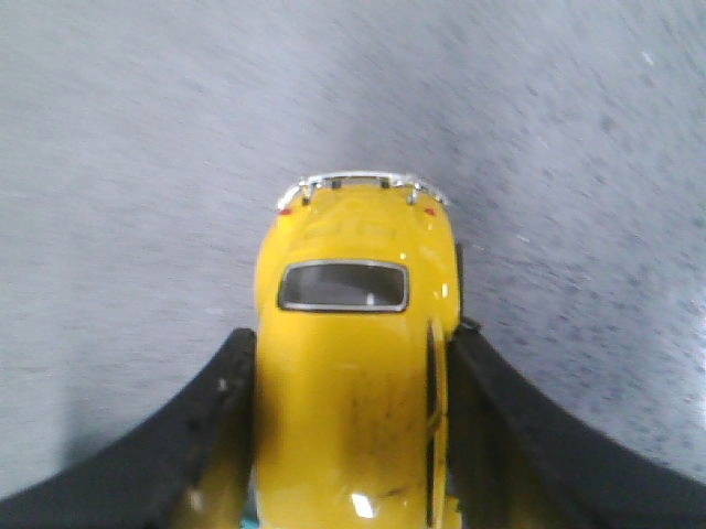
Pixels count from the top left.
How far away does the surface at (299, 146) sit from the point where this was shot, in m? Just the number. 0.268
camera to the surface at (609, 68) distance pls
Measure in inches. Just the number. 8.4
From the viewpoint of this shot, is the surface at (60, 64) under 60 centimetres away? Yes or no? yes
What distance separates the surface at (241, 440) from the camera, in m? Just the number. 0.089
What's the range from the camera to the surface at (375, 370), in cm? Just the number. 10.6
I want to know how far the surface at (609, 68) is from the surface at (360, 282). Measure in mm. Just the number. 160
